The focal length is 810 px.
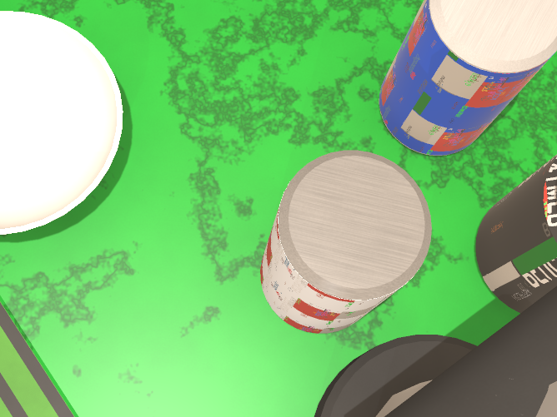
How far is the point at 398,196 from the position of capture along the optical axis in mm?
346

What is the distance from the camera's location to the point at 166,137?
473mm

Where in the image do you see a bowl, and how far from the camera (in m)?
[14, 121], 0.463 m

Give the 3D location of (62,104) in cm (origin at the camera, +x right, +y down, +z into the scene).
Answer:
(-12.6, -6.1, 46.8)

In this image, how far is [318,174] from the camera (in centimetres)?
34.5

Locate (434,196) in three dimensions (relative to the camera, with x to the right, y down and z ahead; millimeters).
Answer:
(92, -7, 477)

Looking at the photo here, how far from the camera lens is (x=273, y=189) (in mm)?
470

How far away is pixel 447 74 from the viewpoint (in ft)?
1.28

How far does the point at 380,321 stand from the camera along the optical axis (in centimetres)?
45.4

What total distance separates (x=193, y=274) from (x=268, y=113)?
0.11m

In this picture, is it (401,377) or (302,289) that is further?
(401,377)

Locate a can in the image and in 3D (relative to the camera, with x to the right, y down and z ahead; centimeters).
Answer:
(343, 240), at (2.7, 1.4, 33.8)

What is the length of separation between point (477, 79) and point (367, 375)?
0.512 ft

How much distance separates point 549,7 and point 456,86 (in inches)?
2.14

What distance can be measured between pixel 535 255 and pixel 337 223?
0.11 m

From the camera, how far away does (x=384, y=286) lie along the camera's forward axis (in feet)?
1.10

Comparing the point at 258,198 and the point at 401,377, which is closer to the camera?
the point at 401,377

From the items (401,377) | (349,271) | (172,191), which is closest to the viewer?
(349,271)

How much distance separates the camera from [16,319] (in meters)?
0.44
